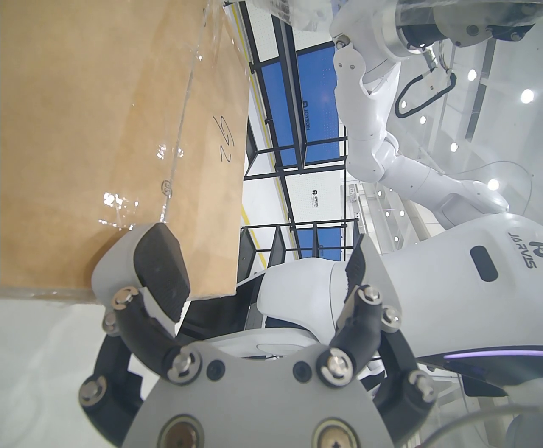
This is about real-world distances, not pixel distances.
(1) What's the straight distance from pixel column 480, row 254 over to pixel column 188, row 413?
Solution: 46.5cm
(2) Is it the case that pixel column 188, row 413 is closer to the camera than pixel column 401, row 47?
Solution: yes
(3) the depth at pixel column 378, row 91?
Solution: 30.5cm
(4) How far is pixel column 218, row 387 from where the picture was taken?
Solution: 5.2cm
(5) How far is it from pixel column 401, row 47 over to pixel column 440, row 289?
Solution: 36.1cm
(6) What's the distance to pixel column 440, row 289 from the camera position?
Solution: 32.6cm
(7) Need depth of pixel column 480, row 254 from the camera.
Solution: 31.1cm
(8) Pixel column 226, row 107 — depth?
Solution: 20.7cm
